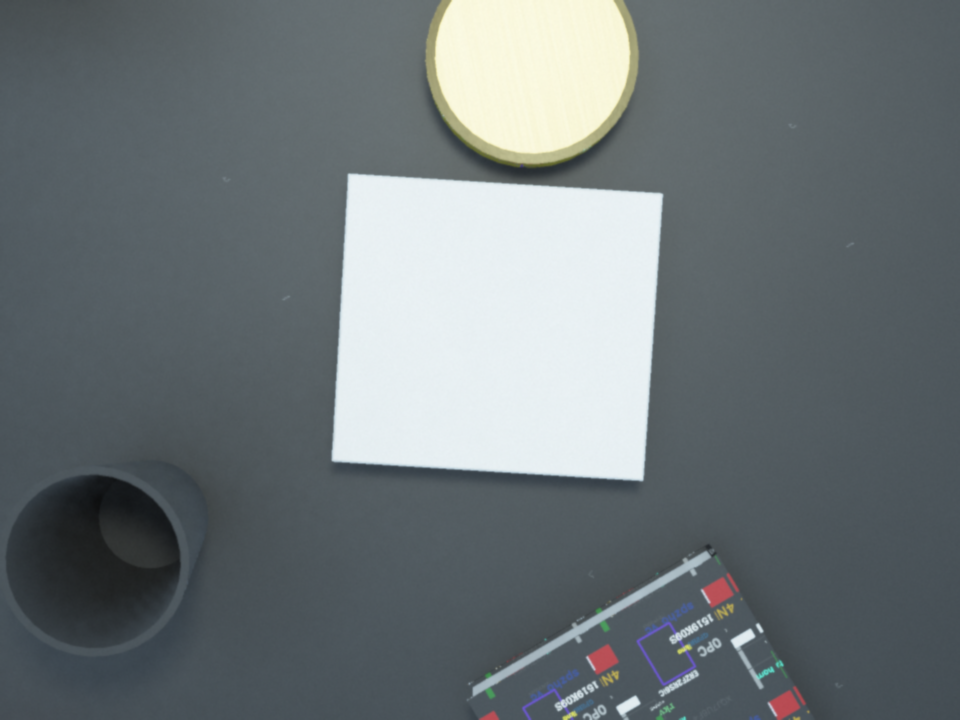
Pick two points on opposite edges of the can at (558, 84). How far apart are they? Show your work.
Physical span ≈ 8.2 cm
Edges: (429, 84), (634, 84)
Span in pixels = 634 - 429 = 205 px
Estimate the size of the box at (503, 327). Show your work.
Physical span ≈ 12.6 cm
Edges: (340, 317), (652, 337)
Span in pixels = sqrt((652 - 340)^2 + (337 - 317)^2) = 313 px
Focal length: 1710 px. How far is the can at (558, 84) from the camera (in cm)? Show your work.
Depth = focal length * physical span / span in pixels = 1710 * 8.2 / 205 = 68.4 cm
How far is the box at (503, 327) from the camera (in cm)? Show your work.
Depth = focal length * physical span / span in pixels = 1710 * 12.6 / 313 = 68.8 cm
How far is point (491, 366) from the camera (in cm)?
68.9
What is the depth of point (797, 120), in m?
0.713
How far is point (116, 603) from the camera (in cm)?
66.9
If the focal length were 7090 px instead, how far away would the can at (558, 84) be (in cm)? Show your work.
Depth = focal length * physical span / span in pixels = 7090 * 8.2 / 205 = 283.6 cm
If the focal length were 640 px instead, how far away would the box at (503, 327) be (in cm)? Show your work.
Depth = focal length * physical span / span in pixels = 640 * 12.6 / 313 = 25.8 cm
